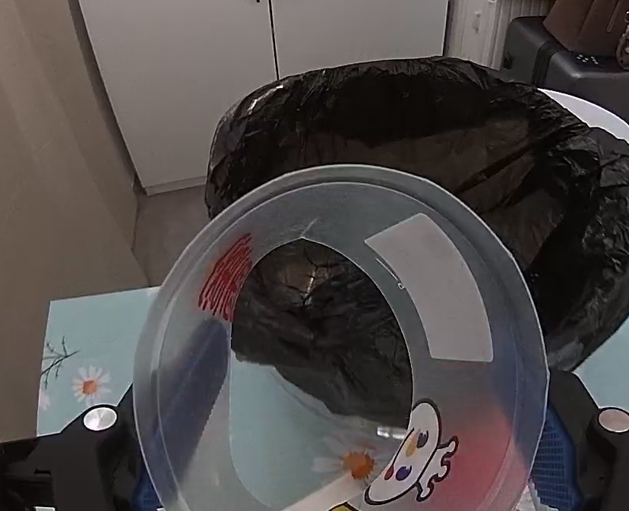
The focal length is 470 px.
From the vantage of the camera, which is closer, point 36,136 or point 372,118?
point 372,118

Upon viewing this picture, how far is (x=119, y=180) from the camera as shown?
1.326 meters

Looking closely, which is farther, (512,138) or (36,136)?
(36,136)

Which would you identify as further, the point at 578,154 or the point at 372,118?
the point at 372,118

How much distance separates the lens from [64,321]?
0.411 m

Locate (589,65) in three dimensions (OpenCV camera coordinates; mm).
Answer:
(582, -395, 811)

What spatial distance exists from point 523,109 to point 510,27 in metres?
0.884

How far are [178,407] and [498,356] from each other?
6.6 centimetres

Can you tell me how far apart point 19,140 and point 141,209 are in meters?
0.810

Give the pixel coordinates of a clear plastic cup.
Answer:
(342, 390)

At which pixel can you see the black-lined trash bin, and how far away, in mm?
(496, 150), 335 mm

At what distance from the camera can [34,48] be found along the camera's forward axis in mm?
755

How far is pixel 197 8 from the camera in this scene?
1054 mm

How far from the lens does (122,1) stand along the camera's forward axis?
99.4cm

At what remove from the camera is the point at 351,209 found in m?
0.096

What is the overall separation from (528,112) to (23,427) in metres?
0.774

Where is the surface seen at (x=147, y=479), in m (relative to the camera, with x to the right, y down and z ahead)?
(-0.032, 0.043, 0.078)

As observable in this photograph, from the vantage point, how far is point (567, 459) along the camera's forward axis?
6.9cm

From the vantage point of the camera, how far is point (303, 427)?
1.132 ft
